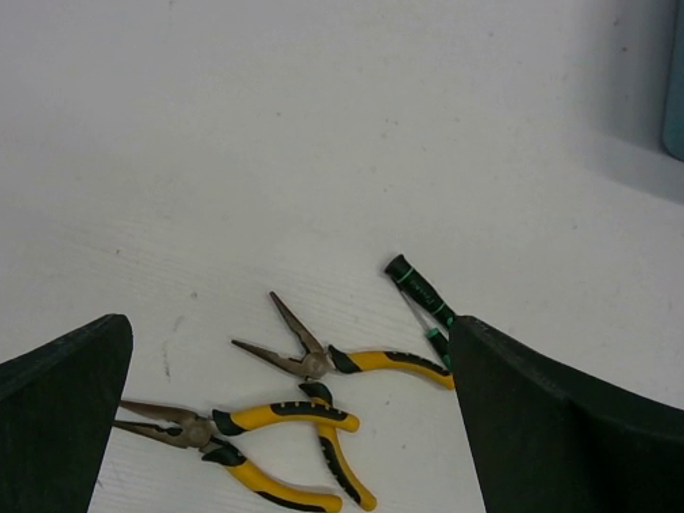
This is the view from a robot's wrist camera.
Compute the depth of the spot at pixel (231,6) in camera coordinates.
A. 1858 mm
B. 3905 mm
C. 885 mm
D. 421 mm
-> D. 421 mm
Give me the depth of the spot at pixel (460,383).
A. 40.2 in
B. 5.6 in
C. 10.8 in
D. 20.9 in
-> B. 5.6 in
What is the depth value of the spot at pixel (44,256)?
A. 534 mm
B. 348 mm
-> B. 348 mm
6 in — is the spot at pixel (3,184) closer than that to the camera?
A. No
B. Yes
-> A. No
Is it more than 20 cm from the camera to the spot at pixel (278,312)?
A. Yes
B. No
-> A. Yes
